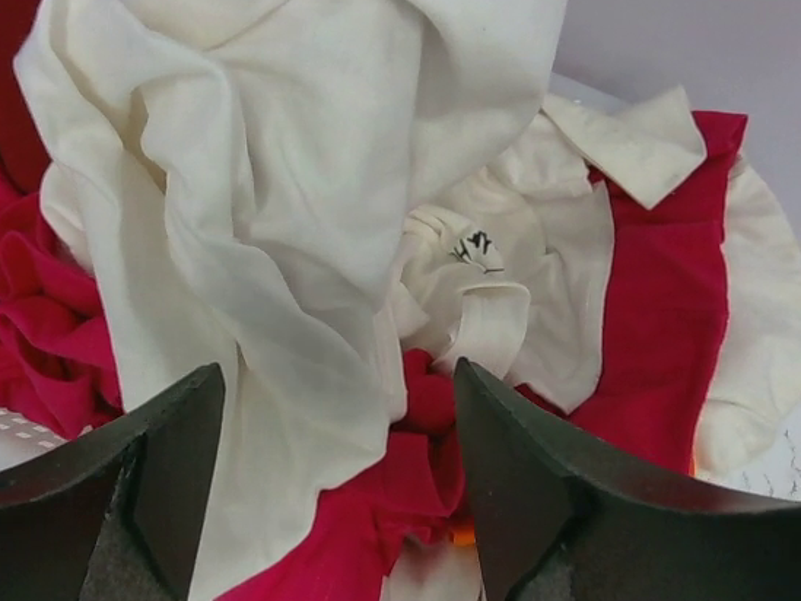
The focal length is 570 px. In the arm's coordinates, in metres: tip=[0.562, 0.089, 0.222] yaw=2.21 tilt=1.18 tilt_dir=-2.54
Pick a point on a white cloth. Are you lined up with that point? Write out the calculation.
White cloth: pixel (248, 115)
Spot straight below the gripper: (327, 395)
Gap right in the image ~ -0.024 m
Gap up in the image ~ 0.065 m
Image right, in the arm's axes = (cos(yaw), sin(yaw)) = (cos(2.21), sin(2.21)) = (-0.597, 0.803)
Image up, in the arm's axes = (-sin(yaw), cos(yaw)) = (-0.803, -0.597)
Move = gap right * image right + gap up * image up = -0.024 * (-0.597, 0.803) + 0.065 * (-0.803, -0.597) = (-0.038, -0.058) m
Goal = tip + move = (0.562, 0.089) + (-0.038, -0.058) = (0.524, 0.031) m
Distance to move = sqrt((-0.038)**2 + (-0.058)**2) = 0.069 m
Lined up (within 0.02 m)? 0.069 >= 0.02, so no
